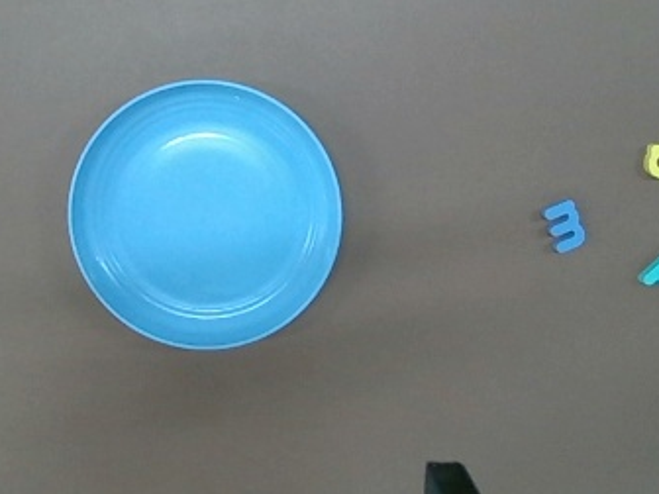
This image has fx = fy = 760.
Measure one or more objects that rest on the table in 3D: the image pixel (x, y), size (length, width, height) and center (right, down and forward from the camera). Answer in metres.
- blue plate: [204, 214], [0.192, 0.192, 0.020], [-0.091, -0.023, 0.556] m

